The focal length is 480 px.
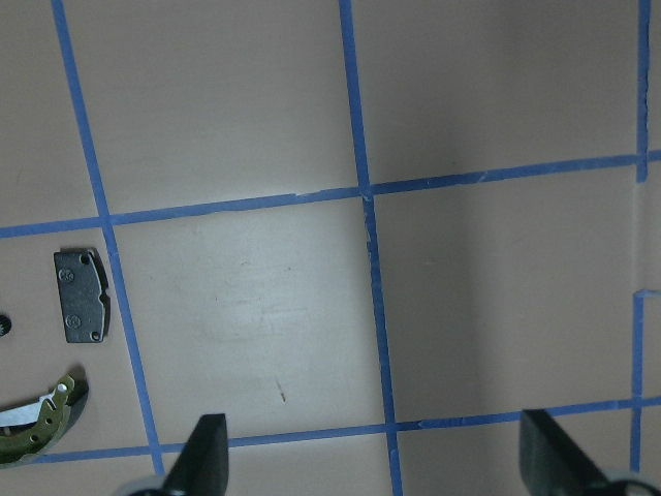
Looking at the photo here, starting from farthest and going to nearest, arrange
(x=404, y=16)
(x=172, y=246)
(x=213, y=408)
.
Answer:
1. (x=213, y=408)
2. (x=172, y=246)
3. (x=404, y=16)

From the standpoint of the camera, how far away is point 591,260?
437 mm

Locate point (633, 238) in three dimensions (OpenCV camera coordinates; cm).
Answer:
(27.1, -1.1, 43.1)

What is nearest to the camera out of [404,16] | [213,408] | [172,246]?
[404,16]

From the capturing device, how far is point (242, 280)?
448 mm

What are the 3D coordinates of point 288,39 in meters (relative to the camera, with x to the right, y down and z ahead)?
(-0.037, -0.176, 0.401)

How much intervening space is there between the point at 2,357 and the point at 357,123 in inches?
16.20

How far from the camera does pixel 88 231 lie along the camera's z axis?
1.445 ft

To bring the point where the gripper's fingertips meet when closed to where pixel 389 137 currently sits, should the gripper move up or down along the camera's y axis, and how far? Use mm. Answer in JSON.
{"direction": "up", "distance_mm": 155}

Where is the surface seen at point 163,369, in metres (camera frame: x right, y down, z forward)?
(-0.166, 0.117, 0.469)

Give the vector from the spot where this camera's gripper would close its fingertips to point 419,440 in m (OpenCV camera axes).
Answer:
(0.074, 0.133, 0.319)

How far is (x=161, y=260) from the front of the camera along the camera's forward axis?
1.460 ft

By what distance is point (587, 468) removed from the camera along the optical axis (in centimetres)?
11.1

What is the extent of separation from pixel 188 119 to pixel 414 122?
0.644ft

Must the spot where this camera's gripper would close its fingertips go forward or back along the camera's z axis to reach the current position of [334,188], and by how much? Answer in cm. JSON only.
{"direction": "forward", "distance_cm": 26.7}

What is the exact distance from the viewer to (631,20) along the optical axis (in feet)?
1.286

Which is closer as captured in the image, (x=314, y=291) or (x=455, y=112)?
(x=455, y=112)

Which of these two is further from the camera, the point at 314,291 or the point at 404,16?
the point at 314,291

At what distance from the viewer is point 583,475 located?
110mm

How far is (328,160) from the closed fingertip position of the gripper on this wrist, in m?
0.296

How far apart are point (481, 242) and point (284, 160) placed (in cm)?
19.2

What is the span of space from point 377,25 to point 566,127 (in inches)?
7.22

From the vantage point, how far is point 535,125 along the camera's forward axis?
16.21 inches

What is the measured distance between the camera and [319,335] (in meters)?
0.458

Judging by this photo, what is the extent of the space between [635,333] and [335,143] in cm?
33.3

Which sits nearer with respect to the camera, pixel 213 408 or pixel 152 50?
pixel 152 50

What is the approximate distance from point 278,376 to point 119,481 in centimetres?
20.7
